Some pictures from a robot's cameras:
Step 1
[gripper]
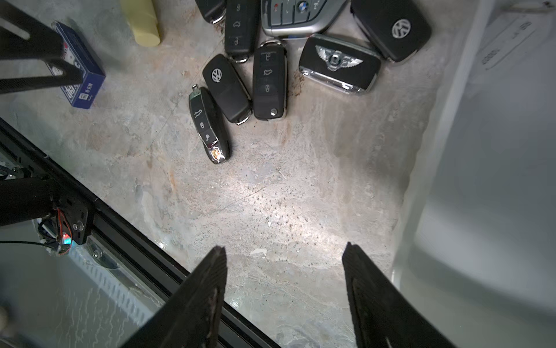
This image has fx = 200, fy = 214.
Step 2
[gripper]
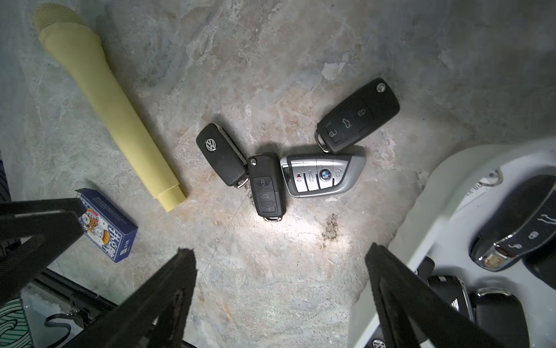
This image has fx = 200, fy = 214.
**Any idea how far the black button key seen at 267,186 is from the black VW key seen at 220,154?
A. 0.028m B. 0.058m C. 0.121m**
B.

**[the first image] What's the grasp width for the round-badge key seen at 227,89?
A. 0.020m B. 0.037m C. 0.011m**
B.

